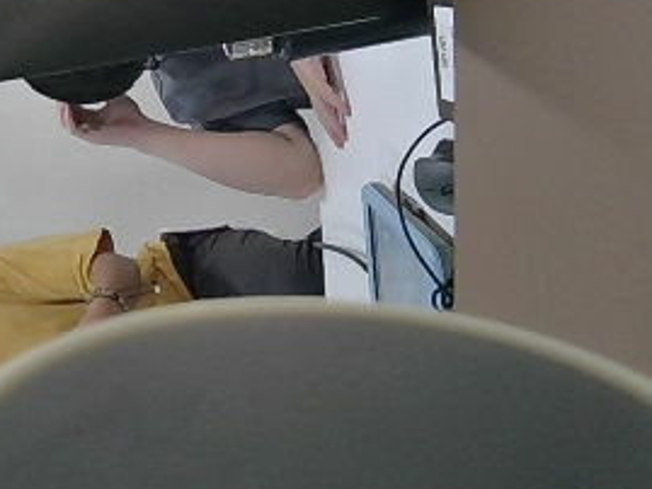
Q1. how far away is the spot at pixel x=83, y=291 from the camera in this shot
Roughly is fine.
A1. 2163 mm

Q2. How far away from the viewer does the spot at pixel x=582, y=76 sit? Roughly is fine.
A2. 670 mm

Q3. What is the depth value of the spot at pixel x=505, y=151? Roughly is fine.
A3. 791 mm

Q4. Which is at less depth: the spot at pixel x=544, y=245 or the spot at pixel x=216, y=277?
A4. the spot at pixel x=544, y=245

Q5. Estimate how far from the lens the spot at pixel x=607, y=194 is. Roughly is fine.
A5. 677 mm

Q6. The spot at pixel x=529, y=20 is how far from the camera? Roughly is fine.
A6. 714 mm

Q7. The spot at pixel x=544, y=245 to the spot at pixel x=216, y=277, how far? Roughly is fine.
A7. 1413 mm

